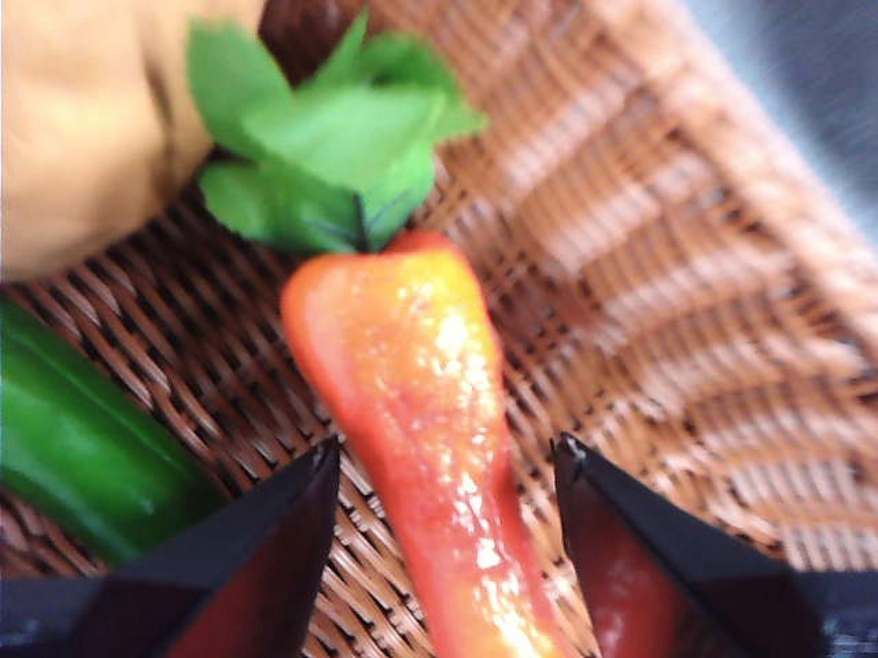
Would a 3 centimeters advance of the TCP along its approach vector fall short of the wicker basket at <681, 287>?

No.

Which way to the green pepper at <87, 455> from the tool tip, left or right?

Left.

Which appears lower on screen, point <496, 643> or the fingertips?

Point <496, 643>.

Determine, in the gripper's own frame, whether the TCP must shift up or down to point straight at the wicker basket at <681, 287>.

Up.

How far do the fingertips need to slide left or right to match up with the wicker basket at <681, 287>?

Right by 5.1 centimeters.

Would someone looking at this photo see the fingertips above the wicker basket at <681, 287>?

No.

